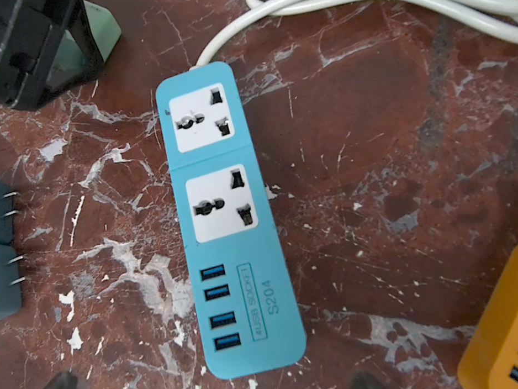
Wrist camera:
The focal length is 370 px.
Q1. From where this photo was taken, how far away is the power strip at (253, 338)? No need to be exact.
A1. 7 inches

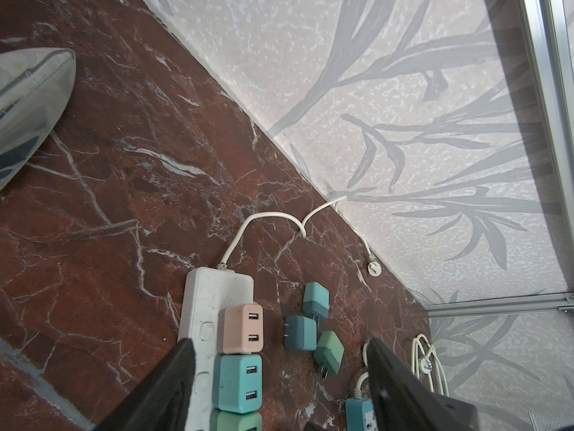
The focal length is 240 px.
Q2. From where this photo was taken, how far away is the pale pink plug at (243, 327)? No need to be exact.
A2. 9 inches

